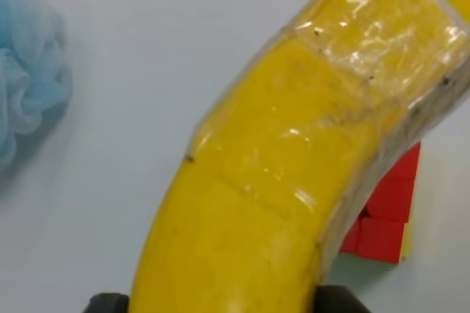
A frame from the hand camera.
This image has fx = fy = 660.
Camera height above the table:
13.9 inches
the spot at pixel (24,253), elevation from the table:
0.0 inches
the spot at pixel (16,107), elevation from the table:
1.9 inches
